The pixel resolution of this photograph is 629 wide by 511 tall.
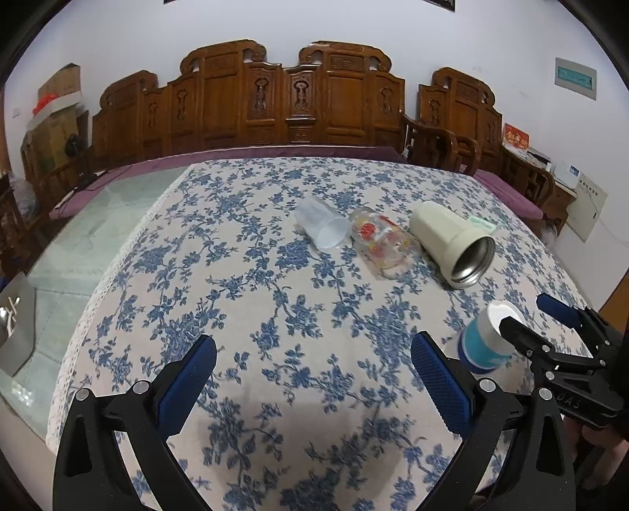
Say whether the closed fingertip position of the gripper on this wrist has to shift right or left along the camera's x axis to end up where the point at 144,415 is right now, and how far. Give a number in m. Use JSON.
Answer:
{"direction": "left", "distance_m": 0.052}

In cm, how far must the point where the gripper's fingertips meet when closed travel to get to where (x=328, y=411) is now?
11.2

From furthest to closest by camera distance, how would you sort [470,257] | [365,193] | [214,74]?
[214,74], [365,193], [470,257]

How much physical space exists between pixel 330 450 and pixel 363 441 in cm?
3.1

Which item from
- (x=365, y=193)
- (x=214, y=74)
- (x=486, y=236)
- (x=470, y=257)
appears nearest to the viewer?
(x=486, y=236)

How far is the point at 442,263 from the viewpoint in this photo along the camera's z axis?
29.2 cm

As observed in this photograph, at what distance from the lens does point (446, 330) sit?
0.839ft

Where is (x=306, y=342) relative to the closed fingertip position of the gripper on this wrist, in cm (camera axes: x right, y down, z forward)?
(-0.8, 4.3, 11.2)

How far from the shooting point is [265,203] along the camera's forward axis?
0.454 m

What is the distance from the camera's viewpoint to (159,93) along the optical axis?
949mm

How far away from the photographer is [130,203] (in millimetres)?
477

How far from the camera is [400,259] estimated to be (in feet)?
1.122

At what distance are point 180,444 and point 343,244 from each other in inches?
13.27

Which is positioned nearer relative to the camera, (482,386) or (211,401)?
(482,386)

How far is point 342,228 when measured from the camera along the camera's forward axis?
348mm

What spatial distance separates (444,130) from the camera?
2.436 feet

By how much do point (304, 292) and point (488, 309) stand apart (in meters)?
0.206

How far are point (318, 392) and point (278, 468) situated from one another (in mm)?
83

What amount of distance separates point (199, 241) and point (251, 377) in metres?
0.243

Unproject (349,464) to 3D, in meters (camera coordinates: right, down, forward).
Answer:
(0.030, 0.165, 0.152)

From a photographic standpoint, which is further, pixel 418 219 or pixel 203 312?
pixel 418 219

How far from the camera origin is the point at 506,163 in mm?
1142

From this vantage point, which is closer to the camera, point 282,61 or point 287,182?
point 287,182

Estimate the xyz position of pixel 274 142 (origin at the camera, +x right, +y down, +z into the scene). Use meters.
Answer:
(-0.218, -0.687, 1.195)

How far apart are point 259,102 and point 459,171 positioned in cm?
107.6

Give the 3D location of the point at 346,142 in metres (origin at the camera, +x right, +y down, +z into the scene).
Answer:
(0.180, -0.694, 1.216)

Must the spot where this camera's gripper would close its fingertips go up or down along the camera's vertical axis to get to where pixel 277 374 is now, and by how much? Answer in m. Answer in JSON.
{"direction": "down", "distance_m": 0.068}
